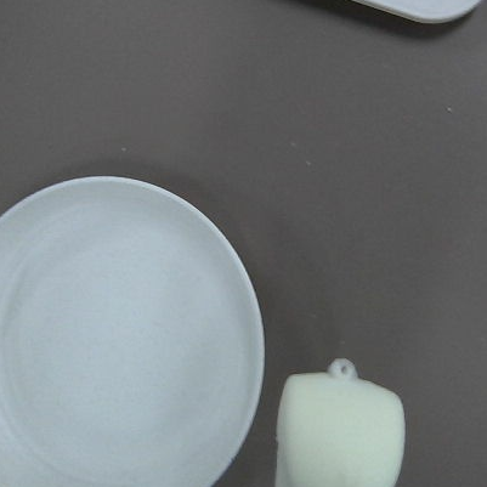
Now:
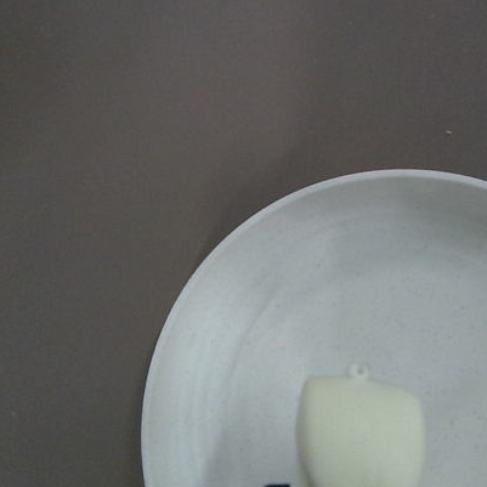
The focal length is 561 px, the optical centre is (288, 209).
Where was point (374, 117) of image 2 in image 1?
[93, 140]
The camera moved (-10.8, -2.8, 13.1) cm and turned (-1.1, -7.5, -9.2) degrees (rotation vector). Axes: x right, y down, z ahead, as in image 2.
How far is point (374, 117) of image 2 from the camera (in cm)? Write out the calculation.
Same point in image 1: (93, 140)
Lens distortion: small
With the camera's turn undone = (93, 140) rotated by (1.1, 7.5, 9.2) degrees = (185, 108)
Disparity in x = 185 - 374 = -189 px
Pixels from centre = 185 - 288 = -103 px
Depth = (focal length * move right - pixels from centre * move ahead) / disparity = (561 * (-10.8) - (-103) * 13.1) / (-189) = (-6058.8 - (-1349.3)) / (-189) = -4709.5 / (-189) = 24.9 cm
